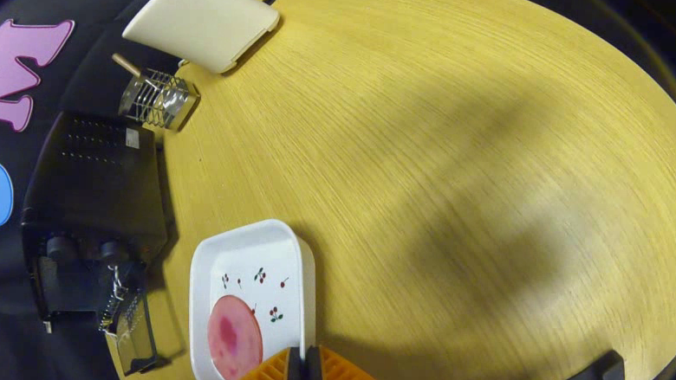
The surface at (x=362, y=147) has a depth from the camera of 19.2 centimetres.
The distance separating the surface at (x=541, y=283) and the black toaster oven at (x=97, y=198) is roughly 39.5 centimetres.
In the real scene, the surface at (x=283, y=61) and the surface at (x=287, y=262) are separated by 23.9 centimetres, point to point.
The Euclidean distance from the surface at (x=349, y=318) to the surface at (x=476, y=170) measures 12.8 centimetres.
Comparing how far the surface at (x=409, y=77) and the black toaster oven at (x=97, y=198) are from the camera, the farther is the black toaster oven at (x=97, y=198).
